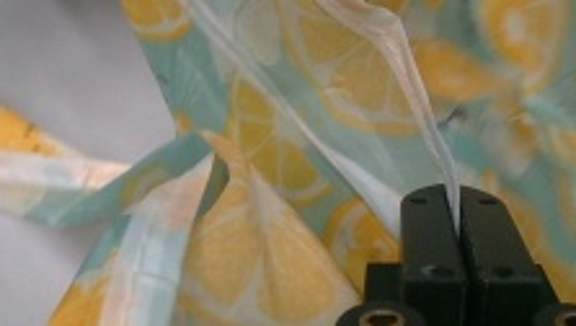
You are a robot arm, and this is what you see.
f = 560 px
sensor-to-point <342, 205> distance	15.1 centimetres.
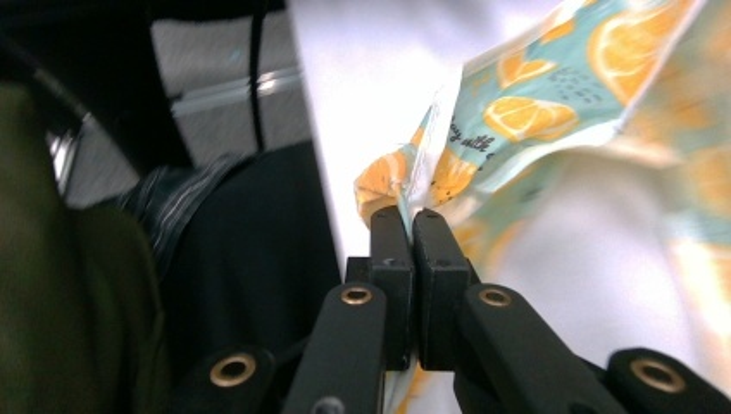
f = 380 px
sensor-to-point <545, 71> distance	16.7 centimetres.
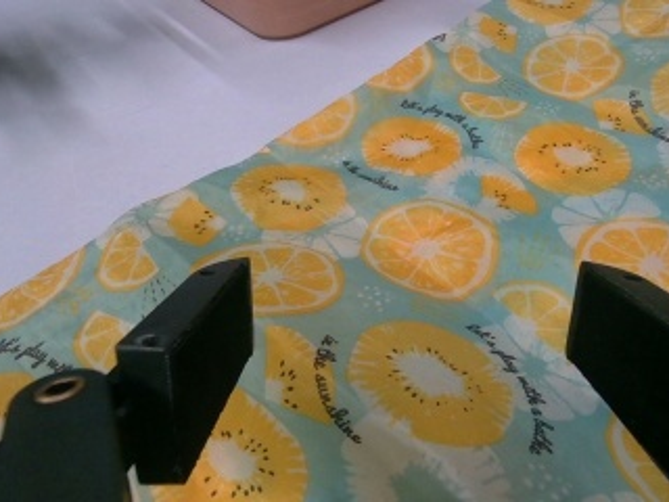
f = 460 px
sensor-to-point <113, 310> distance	15.7 centimetres.
